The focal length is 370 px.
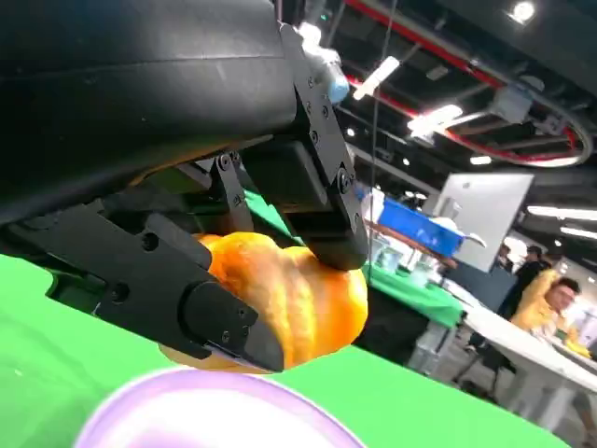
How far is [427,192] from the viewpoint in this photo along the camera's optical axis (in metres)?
6.589

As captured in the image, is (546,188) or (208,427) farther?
(546,188)

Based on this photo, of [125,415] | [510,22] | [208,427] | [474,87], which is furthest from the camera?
[474,87]

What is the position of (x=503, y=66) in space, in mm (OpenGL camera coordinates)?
(2309, 1843, -4206)

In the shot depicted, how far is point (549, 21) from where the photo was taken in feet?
10.684

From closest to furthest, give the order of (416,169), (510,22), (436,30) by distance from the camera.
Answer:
1. (510,22)
2. (436,30)
3. (416,169)

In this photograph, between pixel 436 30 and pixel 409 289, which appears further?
pixel 436 30

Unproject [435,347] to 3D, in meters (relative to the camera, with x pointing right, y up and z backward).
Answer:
(0.339, -0.316, -0.943)

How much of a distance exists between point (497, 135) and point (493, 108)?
4.480ft

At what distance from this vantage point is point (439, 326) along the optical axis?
0.933 meters

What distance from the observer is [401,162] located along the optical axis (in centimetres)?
654.7

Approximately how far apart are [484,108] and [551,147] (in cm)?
110.1

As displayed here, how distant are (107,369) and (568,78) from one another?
15.236 feet

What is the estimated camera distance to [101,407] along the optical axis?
7.38 inches

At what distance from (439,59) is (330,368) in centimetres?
564.8

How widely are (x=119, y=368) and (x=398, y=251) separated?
78.8cm

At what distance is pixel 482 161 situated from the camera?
6.199m

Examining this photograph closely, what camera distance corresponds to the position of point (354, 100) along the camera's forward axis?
6.533m

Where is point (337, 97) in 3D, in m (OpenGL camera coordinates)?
(0.160, 0.610, -1.745)

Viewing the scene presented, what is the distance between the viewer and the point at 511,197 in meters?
1.234

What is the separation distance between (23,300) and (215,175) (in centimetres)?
24.8

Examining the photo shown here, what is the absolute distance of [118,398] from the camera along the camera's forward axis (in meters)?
0.201
